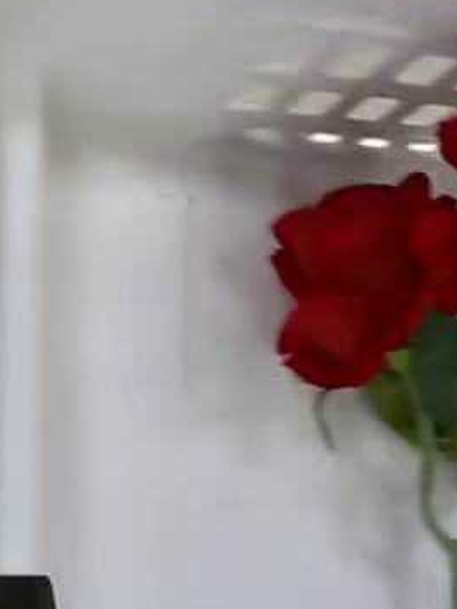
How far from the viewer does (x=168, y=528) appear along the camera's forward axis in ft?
0.875

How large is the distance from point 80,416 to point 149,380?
0.093 feet

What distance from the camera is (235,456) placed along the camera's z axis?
0.272 metres

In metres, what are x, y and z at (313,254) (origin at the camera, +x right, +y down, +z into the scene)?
(0.029, -0.017, 0.229)

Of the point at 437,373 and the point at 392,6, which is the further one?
the point at 437,373

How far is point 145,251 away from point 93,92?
0.062 metres

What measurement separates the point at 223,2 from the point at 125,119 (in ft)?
0.278

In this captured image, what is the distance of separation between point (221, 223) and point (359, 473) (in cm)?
11.9

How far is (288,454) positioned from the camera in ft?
0.909

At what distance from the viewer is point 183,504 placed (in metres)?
0.268

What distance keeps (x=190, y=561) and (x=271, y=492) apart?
0.040 metres

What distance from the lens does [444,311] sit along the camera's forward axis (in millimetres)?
214

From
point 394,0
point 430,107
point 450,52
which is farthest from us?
point 430,107

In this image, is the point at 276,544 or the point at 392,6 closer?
the point at 392,6

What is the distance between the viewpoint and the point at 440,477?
0.979 ft

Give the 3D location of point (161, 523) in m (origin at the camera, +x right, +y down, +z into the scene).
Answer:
(-0.025, 0.083, 0.266)

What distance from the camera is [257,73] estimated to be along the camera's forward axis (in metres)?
0.224

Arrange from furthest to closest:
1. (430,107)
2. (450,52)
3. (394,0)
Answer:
(430,107)
(450,52)
(394,0)

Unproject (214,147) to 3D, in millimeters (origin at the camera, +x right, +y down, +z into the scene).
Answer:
(-5, -63, 268)

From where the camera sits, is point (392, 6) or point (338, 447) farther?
point (338, 447)

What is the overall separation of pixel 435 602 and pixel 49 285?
8.33 inches

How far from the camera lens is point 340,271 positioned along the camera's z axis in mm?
224

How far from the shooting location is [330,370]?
0.800 ft
